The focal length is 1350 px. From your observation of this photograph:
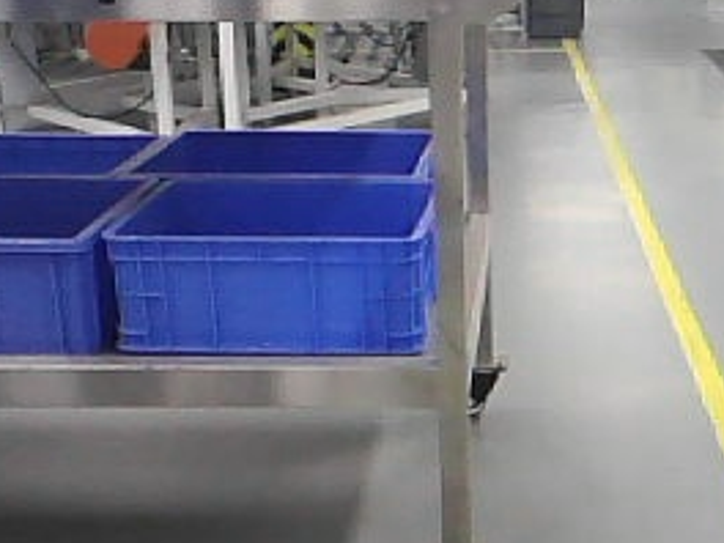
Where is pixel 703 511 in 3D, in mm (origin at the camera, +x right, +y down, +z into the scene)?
(539, 380, 2089)

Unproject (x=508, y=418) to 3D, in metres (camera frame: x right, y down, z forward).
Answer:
(0.270, 0.269, 2.461)

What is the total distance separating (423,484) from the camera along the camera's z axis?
221.1 centimetres

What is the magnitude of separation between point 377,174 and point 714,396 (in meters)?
0.82

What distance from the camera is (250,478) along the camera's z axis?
7.489 feet

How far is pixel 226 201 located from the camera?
2.03 meters

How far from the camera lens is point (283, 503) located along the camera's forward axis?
2200 mm

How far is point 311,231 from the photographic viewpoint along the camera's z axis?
2020 mm

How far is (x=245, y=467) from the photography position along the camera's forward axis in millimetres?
2329

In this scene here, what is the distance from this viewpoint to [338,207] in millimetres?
2003

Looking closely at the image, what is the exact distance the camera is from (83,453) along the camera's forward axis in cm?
241.1

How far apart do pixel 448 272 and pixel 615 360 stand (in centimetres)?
115.7

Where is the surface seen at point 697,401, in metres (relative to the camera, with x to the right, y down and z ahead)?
(0.631, 0.245, 2.490)

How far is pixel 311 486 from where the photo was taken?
2248 mm
